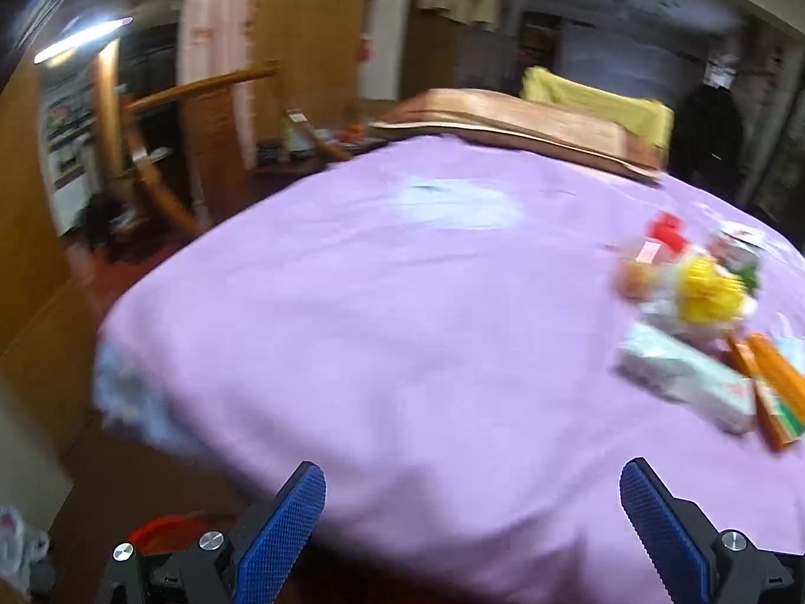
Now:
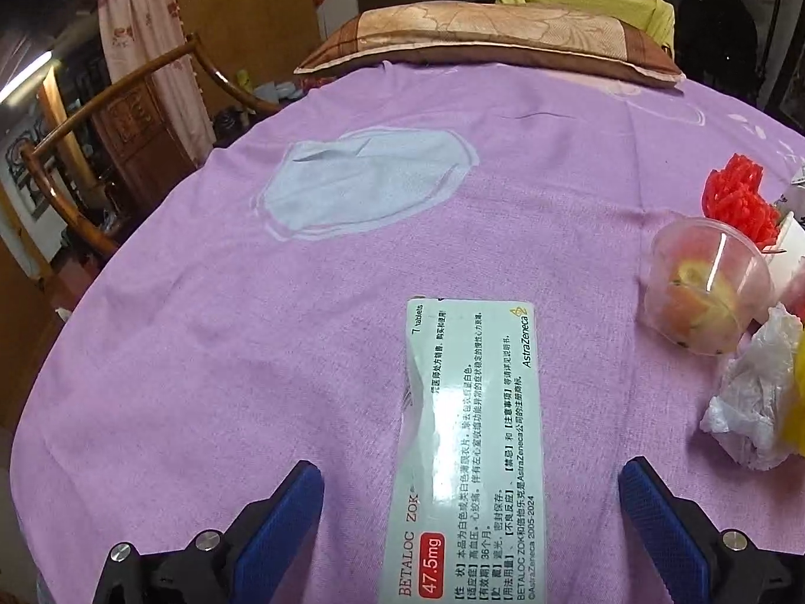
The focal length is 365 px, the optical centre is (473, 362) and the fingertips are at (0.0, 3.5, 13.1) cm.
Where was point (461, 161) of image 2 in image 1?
[515, 210]
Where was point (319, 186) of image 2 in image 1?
[432, 204]
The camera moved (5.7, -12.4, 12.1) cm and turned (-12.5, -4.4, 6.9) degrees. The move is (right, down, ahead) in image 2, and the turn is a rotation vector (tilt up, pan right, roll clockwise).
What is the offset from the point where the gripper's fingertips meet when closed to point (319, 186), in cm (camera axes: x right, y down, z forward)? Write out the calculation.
In image 1: (432, 204)
Lens distortion: too large to triangulate
Estimated depth ≈ 19.9 cm
Right of the camera ≈ -9.9 cm
Down from the camera ≈ -11.2 cm
From the fingertips = (right, down, depth) - fingertips = (-9.9, -11.2, 19.9) - (0.0, 3.5, 13.1) = (-9.9, -14.7, 6.8) cm
Would closing now pinch that exact spot? no
